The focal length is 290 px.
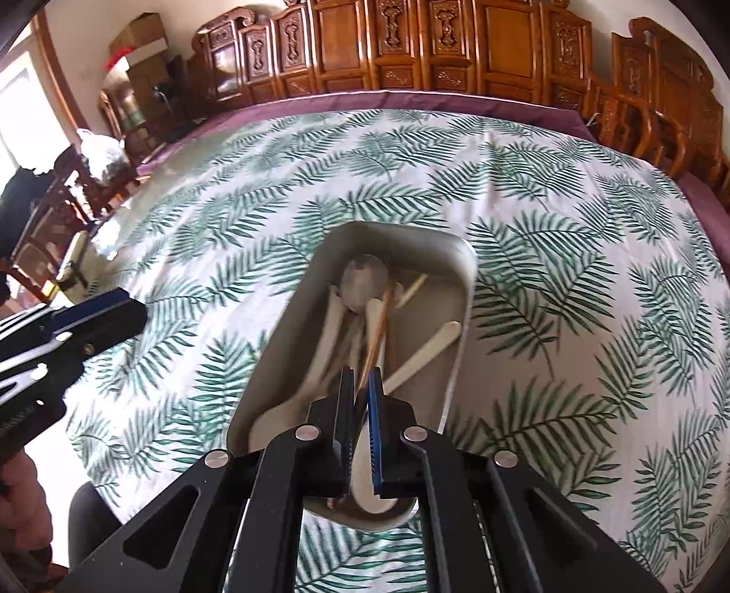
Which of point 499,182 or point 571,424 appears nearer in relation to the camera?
point 571,424

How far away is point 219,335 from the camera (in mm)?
262

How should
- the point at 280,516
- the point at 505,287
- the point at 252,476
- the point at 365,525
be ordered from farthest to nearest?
the point at 505,287 → the point at 365,525 → the point at 252,476 → the point at 280,516

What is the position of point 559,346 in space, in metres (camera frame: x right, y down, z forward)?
(0.166, 0.041, 0.203)

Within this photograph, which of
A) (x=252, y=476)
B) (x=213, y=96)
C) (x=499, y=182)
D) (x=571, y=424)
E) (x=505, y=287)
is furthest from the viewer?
(x=213, y=96)

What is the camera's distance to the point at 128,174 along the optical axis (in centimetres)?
114.9

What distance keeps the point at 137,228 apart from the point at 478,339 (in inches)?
24.63

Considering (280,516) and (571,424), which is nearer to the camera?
(280,516)

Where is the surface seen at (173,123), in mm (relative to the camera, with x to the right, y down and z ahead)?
(-1095, -1013, 1179)

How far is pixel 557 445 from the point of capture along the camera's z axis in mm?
159

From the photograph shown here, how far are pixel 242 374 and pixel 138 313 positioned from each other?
135 mm

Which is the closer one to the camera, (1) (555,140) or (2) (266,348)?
(2) (266,348)

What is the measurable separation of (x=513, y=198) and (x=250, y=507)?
14.95 inches

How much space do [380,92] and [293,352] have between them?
1154 millimetres

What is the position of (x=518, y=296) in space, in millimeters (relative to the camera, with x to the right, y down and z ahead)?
(140, -1, 238)

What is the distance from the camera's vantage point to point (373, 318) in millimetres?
223

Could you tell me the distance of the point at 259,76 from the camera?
1112 millimetres

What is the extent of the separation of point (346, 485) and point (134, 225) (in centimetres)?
65.7

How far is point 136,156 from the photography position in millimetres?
1106

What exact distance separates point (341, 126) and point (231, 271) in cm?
38.1

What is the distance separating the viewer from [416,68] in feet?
2.945

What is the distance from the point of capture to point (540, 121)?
2.295 feet

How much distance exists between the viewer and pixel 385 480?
0.217 feet
